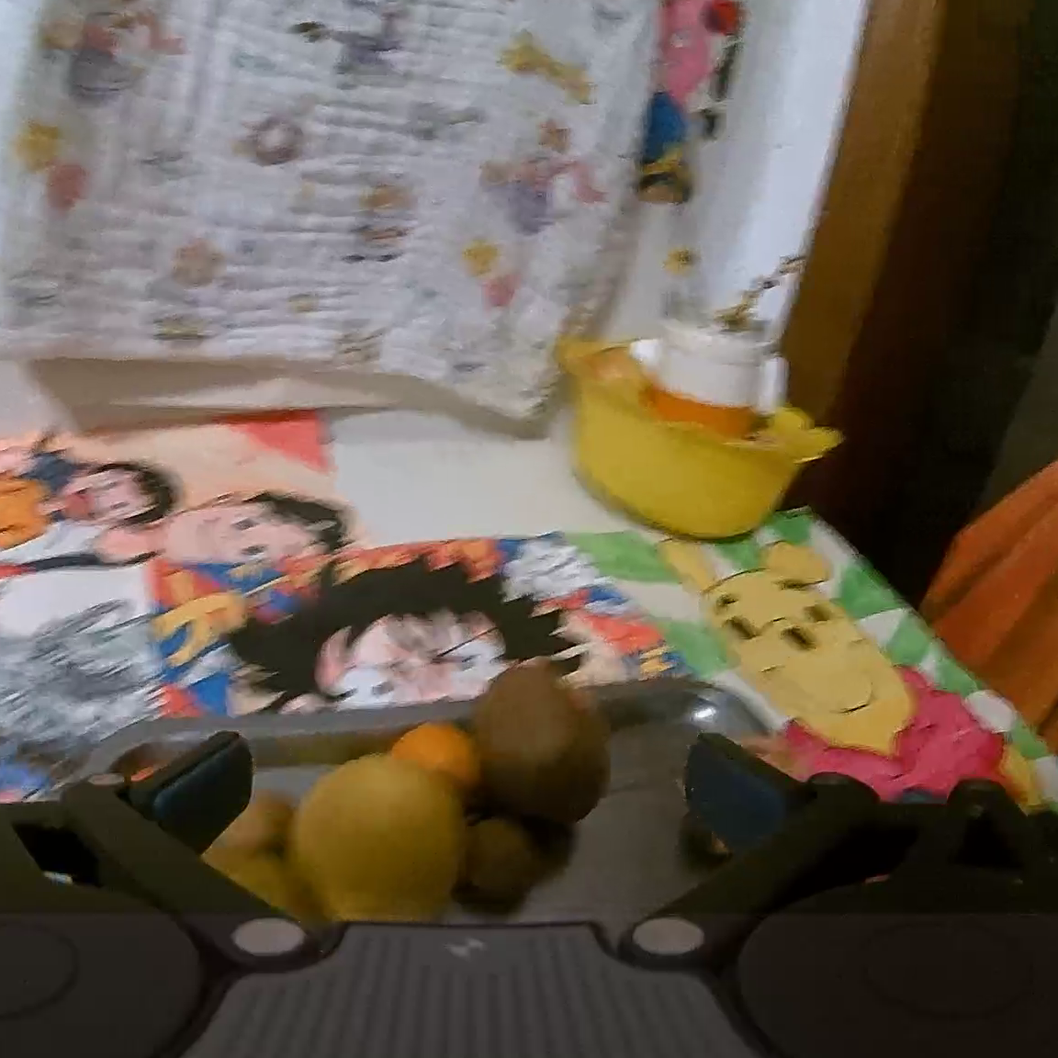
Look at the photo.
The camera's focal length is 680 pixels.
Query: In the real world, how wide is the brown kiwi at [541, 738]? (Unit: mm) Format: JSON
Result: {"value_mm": 60}
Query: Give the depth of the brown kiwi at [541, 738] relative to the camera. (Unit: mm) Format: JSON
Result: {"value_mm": 239}
